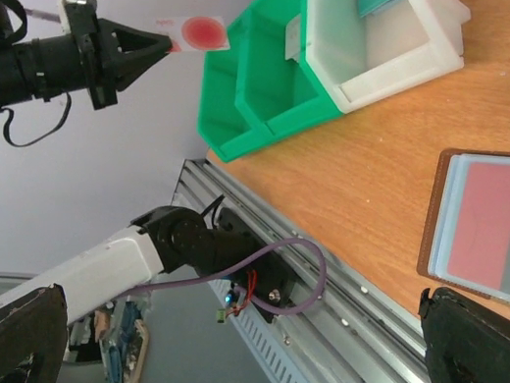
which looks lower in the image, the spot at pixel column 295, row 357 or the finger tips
the spot at pixel column 295, row 357

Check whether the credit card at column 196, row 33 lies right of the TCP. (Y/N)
N

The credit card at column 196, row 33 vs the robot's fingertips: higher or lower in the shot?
higher

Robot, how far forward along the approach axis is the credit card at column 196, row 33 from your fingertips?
40.5 cm

